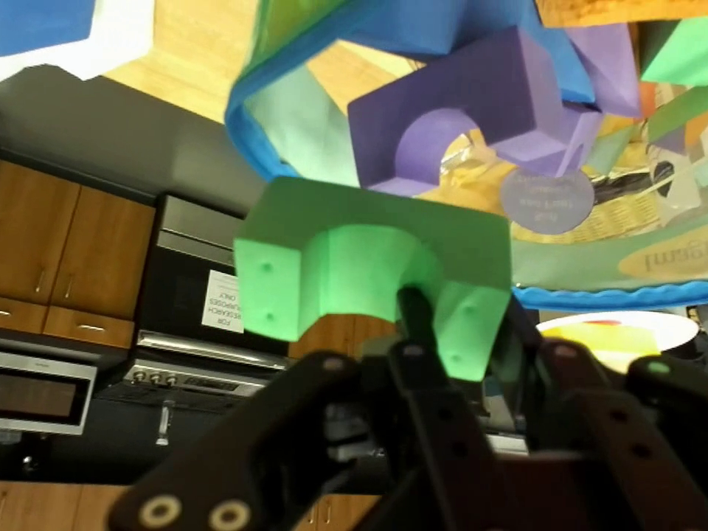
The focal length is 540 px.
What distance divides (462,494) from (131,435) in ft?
9.365

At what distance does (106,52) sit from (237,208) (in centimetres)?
226.8

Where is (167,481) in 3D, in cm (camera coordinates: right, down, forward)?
(-2.9, 3.4, 8.5)

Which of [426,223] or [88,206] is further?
[88,206]

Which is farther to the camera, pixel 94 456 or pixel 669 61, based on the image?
pixel 94 456

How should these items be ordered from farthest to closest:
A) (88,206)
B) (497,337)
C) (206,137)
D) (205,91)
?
(88,206) → (206,137) → (205,91) → (497,337)

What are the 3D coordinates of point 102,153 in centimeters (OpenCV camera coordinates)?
(-108.9, -48.6, 237.0)

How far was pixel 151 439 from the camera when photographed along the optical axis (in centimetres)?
264.2

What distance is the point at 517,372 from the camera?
5.41 inches

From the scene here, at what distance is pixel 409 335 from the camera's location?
13.6 centimetres

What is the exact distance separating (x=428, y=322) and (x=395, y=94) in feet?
0.342

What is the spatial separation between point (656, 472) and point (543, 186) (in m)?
0.278

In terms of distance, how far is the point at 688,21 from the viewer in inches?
9.65

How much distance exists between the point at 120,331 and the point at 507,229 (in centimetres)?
240.5

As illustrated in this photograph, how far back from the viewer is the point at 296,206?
0.162 m

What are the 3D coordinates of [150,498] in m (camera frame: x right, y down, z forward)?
(-0.030, 0.035, 0.081)

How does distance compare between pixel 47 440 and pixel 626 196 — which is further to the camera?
pixel 47 440

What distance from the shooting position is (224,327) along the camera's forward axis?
2471mm

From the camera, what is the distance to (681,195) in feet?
0.956

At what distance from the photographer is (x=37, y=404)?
7.447 ft

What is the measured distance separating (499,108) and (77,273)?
2.498 m

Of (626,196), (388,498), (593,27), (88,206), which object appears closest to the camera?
(388,498)

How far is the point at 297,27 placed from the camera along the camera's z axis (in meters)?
0.134
